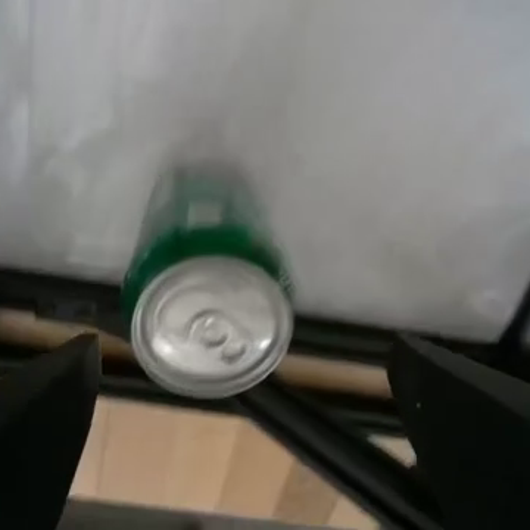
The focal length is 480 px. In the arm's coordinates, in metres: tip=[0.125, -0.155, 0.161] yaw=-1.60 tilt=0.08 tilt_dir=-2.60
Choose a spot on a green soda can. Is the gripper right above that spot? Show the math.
Green soda can: pixel (208, 286)
Where the gripper would land: (222, 269)
Gap right in the picture ≈ -0.005 m
Gap up in the picture ≈ -0.006 m
Picture right, in the arm's axes = (cos(yaw), sin(yaw)) = (cos(-1.60), sin(-1.60)) = (-0.029, -1.000)
Picture up, in the arm's axes = (-sin(yaw), cos(yaw)) = (1.000, -0.029)
Move = gap right × picture right + gap up × picture up = -0.005 × (-0.029, -1.000) + (-0.006) × (1.000, -0.029) = (-0.006, 0.005) m
New position = tip + move = (0.125, -0.155) + (-0.006, 0.005) = (0.119, -0.150) m
Distance to move = √((-0.006)² + 0.005²) = 0.008 m
Lined up (within 0.02 m)? 0.008 < 0.02, so yes
